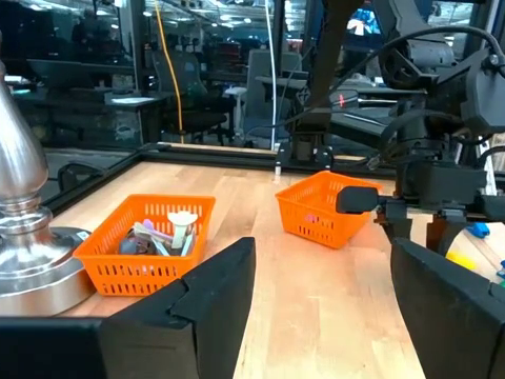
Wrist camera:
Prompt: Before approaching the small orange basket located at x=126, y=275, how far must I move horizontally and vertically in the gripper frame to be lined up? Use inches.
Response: left 6.7 in, down 5.3 in

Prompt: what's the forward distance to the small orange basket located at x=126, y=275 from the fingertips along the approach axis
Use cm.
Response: 18.8 cm

